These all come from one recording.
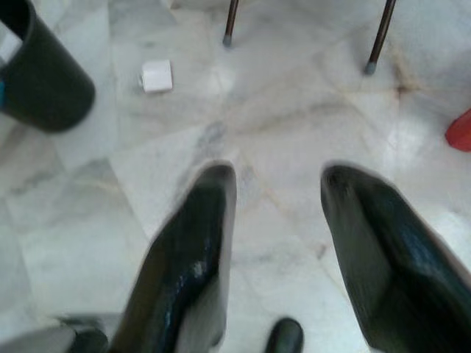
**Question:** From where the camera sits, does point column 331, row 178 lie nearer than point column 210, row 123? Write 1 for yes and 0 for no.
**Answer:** 1

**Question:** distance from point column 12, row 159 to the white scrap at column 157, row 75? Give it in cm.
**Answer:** 50

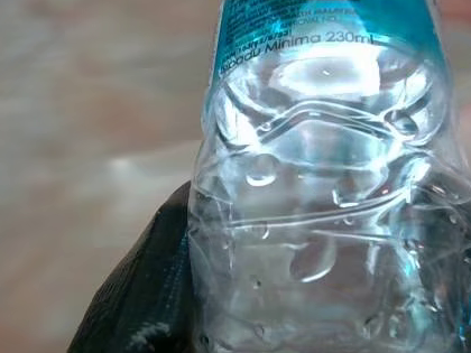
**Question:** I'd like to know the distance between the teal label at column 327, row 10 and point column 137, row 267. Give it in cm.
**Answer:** 5

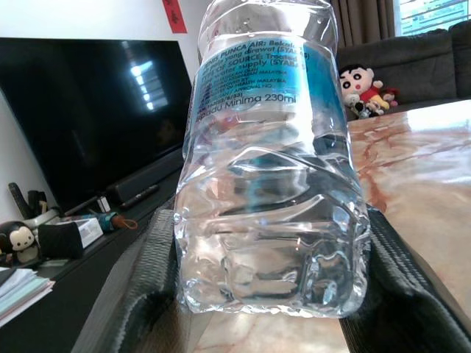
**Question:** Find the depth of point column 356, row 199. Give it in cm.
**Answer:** 7

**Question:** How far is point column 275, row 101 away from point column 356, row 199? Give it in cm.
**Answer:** 3

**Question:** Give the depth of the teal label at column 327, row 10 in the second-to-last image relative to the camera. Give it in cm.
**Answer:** 8

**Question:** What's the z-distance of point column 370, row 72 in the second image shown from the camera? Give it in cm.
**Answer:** 8

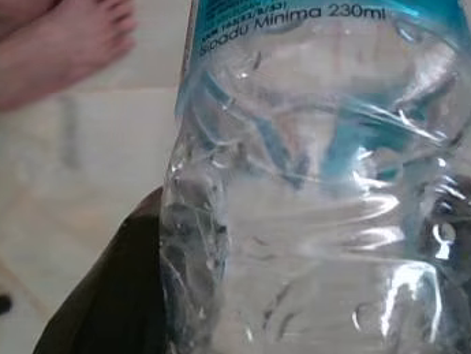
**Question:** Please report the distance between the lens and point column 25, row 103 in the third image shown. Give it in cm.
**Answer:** 91

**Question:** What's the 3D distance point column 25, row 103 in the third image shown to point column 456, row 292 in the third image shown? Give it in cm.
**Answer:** 111

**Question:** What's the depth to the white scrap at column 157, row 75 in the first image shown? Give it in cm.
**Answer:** 83

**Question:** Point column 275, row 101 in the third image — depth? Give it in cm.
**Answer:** 8

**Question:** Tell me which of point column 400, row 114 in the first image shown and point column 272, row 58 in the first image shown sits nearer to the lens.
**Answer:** point column 400, row 114 in the first image shown

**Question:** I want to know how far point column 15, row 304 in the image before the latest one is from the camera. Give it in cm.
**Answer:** 63

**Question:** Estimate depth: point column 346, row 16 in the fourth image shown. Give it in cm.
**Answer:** 8

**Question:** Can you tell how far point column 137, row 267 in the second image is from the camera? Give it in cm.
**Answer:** 7

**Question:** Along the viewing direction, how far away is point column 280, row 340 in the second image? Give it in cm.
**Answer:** 7

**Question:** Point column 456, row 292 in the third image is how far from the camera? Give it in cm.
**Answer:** 22

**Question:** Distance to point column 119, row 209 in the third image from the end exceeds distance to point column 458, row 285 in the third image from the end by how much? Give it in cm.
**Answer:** 10

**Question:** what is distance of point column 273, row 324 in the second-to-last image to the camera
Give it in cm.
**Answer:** 24

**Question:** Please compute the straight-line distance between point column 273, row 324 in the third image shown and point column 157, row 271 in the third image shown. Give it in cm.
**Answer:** 22

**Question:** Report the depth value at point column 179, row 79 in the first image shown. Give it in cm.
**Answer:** 84

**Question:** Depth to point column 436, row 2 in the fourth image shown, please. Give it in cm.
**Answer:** 8

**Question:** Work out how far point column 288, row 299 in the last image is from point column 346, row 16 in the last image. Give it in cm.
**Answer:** 4

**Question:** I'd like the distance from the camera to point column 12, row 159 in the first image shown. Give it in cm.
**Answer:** 88

